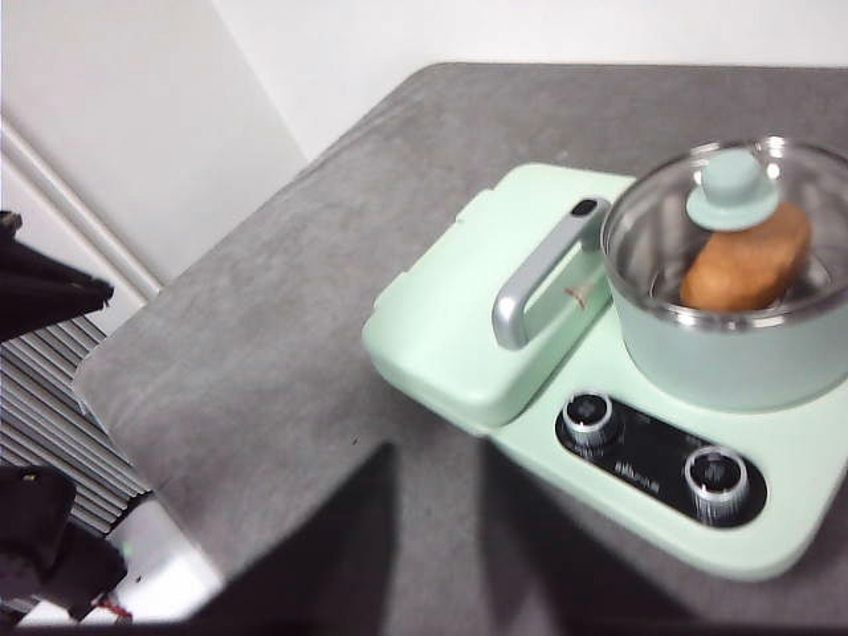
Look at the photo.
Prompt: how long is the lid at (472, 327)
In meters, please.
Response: Approximately 0.262 meters.

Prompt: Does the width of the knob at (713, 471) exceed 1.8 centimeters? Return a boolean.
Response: True

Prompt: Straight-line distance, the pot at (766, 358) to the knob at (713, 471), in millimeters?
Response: Approximately 71 millimeters.

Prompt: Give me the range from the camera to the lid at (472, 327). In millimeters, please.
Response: Approximately 474 millimeters.

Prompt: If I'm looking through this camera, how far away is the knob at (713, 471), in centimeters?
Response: Approximately 34.4 centimeters.

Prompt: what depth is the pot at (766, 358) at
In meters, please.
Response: Approximately 0.338 meters.

